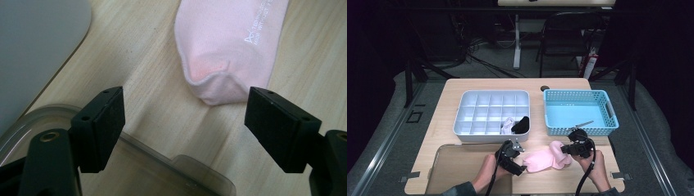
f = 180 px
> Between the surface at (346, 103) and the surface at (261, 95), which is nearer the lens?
the surface at (261, 95)
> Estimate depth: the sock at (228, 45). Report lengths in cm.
~13.5 cm
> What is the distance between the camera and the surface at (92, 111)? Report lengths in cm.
~6.7 cm
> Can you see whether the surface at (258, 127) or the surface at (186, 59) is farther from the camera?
the surface at (186, 59)
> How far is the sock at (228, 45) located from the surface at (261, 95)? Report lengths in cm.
~6.8 cm
